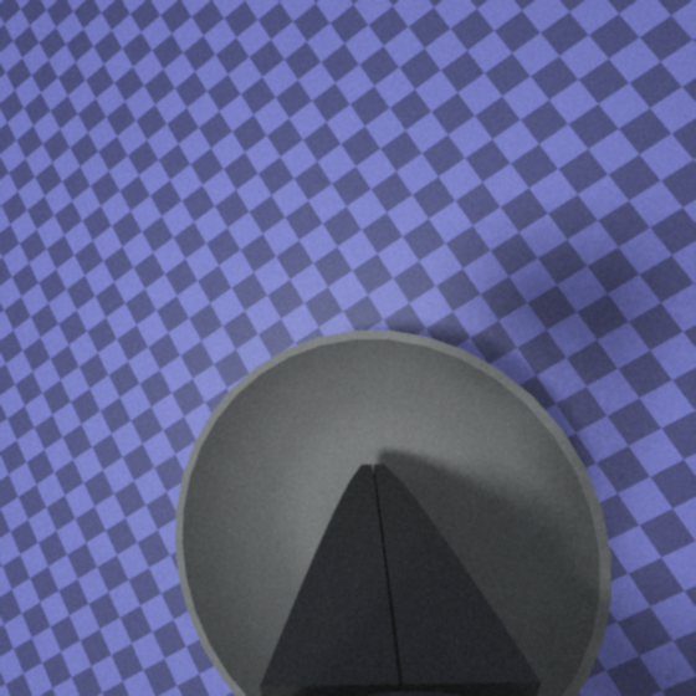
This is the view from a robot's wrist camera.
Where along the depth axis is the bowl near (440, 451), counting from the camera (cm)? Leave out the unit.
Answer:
16.2
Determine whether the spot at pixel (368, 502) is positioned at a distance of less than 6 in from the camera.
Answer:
Yep
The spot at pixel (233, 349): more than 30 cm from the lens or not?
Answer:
Nope
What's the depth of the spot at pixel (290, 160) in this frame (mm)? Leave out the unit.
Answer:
186
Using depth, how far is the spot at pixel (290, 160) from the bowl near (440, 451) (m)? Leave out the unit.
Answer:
0.144
